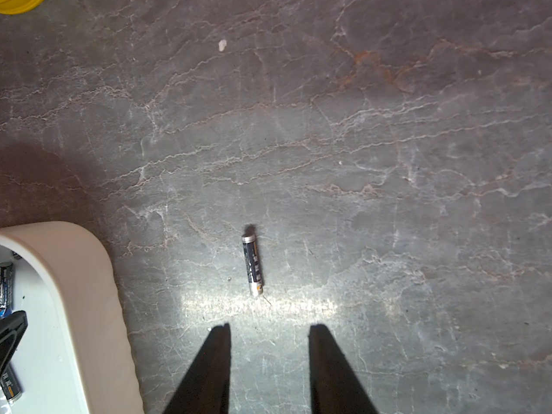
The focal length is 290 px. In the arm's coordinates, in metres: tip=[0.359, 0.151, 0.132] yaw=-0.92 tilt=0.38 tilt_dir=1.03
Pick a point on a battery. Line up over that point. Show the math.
Battery: pixel (251, 255)
Going straight down, the gripper lands at: (291, 232)
Error right in the image ≈ -0.027 m
Error up in the image ≈ -0.014 m
Image right, in the arm's axes = (cos(yaw), sin(yaw)) = (cos(-0.92), sin(-0.92)) = (0.606, -0.796)
Image up, in the arm's axes = (-sin(yaw), cos(yaw)) = (0.796, 0.606)
Move = error right * image right + error up * image up = -0.027 * (0.606, -0.796) + (-0.014) * (0.796, 0.606) = (-0.028, 0.013) m
Goal = tip + move = (0.359, 0.151) + (-0.028, 0.013) = (0.331, 0.164) m
Distance to move = sqrt((-0.028)^2 + 0.013^2) = 0.031 m
Lined up already (within 0.02 m)? 0.031 >= 0.02, so no
